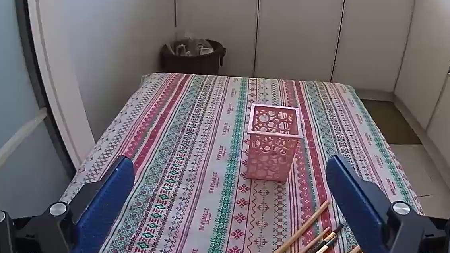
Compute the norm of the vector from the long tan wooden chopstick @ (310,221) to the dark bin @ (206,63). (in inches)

29.9

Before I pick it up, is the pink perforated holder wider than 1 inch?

Yes.

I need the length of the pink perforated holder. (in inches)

4.7

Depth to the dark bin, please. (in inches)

38.0

